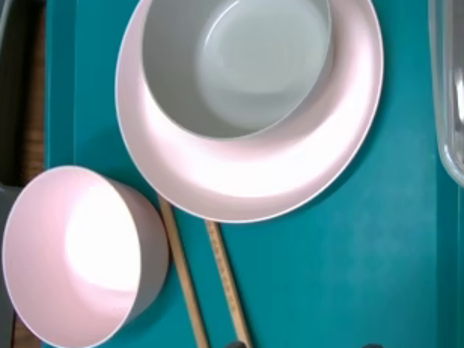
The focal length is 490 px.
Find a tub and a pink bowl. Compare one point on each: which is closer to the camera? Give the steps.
Tub: pixel (449, 73), depth ≈ 19.4 cm
Pink bowl: pixel (82, 253), depth ≈ 36.6 cm
Depths: 19.4 < 36.6
Answer: tub
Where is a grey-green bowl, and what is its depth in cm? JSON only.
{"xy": [238, 50], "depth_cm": 32.3}
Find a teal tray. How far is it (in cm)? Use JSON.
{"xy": [410, 315], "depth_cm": 28.8}
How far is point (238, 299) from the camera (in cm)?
32.6
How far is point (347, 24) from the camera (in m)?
0.29
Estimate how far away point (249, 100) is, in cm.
31.9
